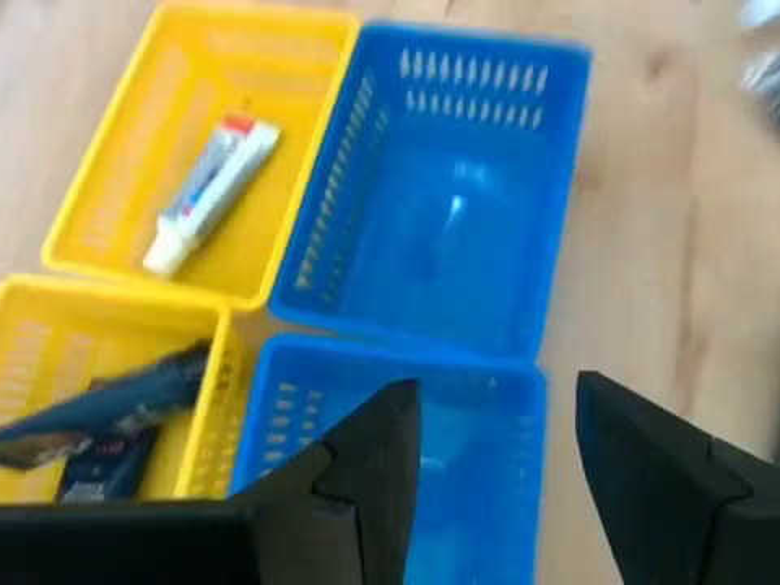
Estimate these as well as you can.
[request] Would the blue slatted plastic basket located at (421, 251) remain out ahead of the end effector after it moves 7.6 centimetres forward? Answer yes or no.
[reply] Yes.
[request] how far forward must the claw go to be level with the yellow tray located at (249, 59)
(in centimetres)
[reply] 21.7 centimetres.
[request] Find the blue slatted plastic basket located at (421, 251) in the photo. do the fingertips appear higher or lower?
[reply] Lower.
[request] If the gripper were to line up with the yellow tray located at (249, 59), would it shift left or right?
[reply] Left.
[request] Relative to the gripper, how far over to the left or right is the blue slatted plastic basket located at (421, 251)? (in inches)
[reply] Left by 0.9 inches.
